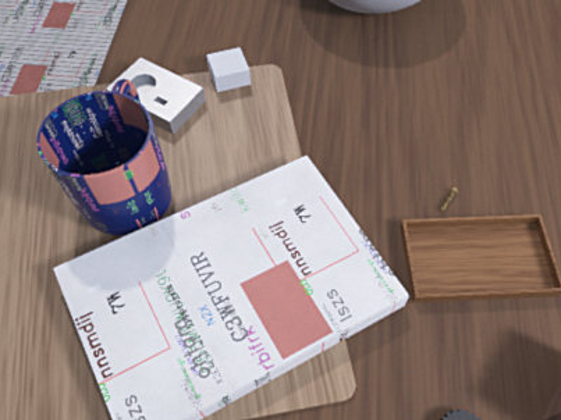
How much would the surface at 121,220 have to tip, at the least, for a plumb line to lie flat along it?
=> 3°
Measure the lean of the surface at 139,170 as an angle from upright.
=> 0°
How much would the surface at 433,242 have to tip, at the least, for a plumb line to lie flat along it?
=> 90°
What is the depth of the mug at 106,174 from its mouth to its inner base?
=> 7 cm
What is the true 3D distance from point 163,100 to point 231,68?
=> 6 cm
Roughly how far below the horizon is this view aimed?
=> 57°
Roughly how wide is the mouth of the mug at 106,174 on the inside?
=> 7 cm
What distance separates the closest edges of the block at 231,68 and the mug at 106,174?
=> 7 cm
